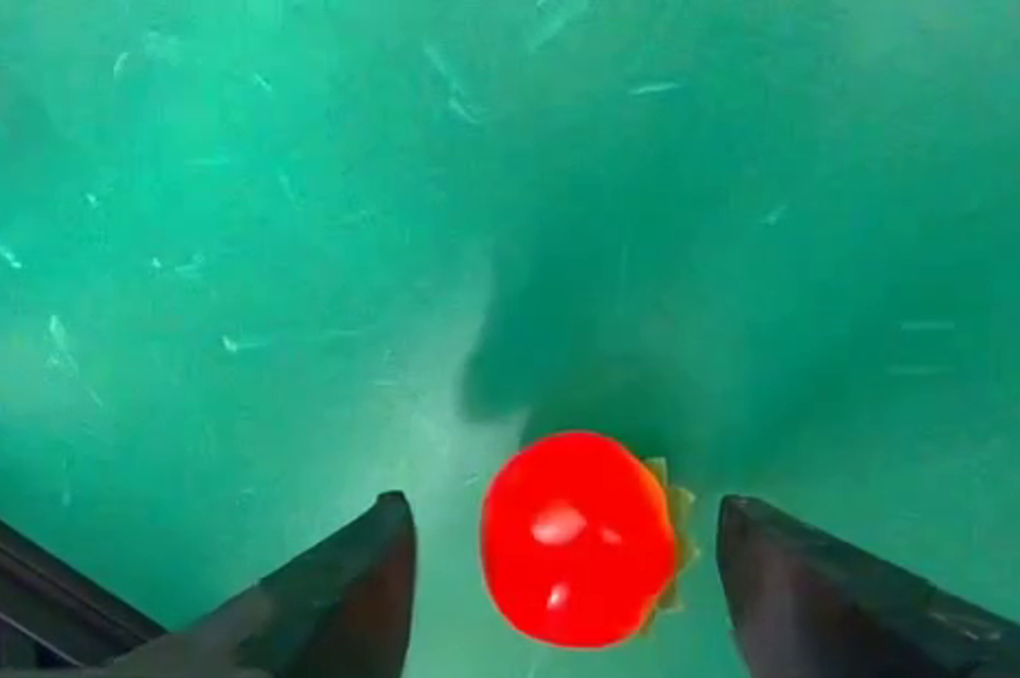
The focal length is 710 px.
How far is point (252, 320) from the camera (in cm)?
12.5
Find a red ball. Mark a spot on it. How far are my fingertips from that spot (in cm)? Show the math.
Where the fingertips would meet: at (571, 524), depth ≈ 11.0 cm
Red ball: at (570, 536), depth ≈ 9.4 cm
Forward = object depth - fingertip depth = 9.4 - 11.0 = -1.6 cm
Right of the fingertips ≈ -0.2 cm
Down from the fingertips ≈ -0.1 cm
Distance = √(forward² + right² + down²) = √((-1.6)² + (-0.2)² + (-0.1)²) = 1.6 cm
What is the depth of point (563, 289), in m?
0.11
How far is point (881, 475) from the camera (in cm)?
11.1
